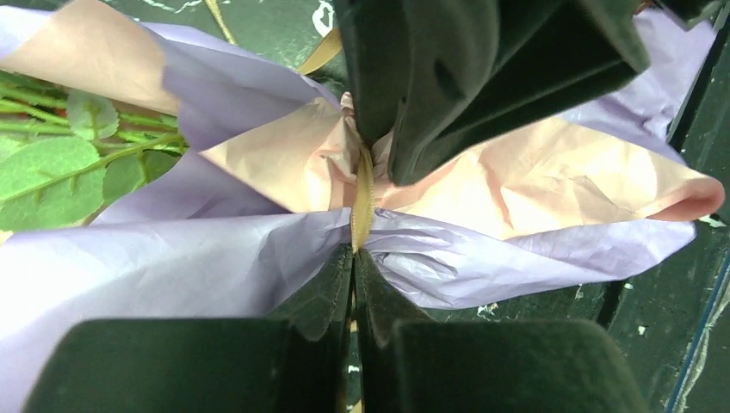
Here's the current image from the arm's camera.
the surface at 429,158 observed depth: 117 mm
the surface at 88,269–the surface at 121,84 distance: 72 mm
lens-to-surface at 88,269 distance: 104 mm
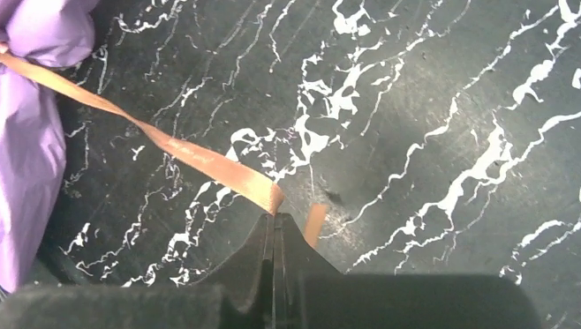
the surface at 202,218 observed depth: 307 mm
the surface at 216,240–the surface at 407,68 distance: 191 mm
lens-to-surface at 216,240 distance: 305 mm
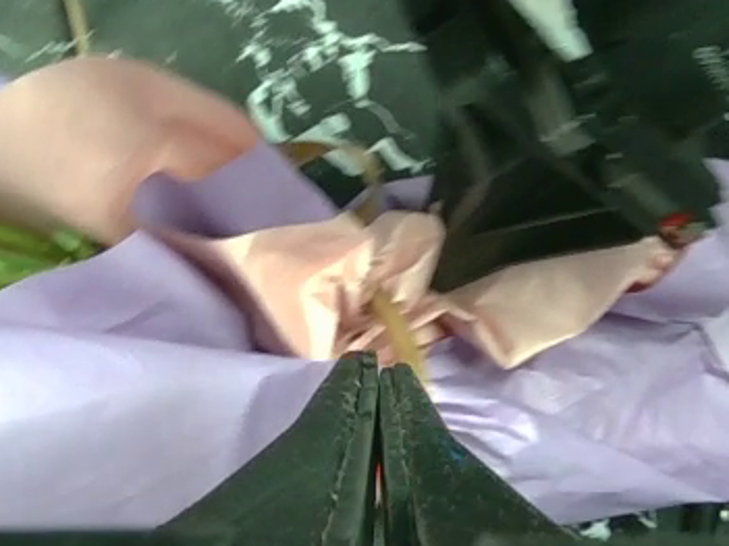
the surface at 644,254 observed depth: 275 mm
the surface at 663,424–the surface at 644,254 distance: 70 mm
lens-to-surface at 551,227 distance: 260 mm
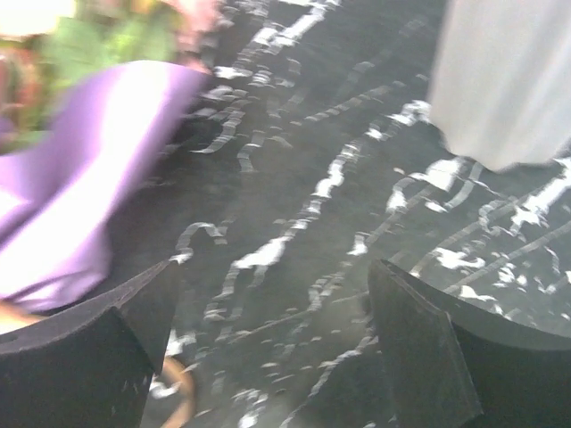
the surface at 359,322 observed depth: 198 mm
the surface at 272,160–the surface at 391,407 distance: 150 mm
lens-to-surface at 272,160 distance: 241 mm
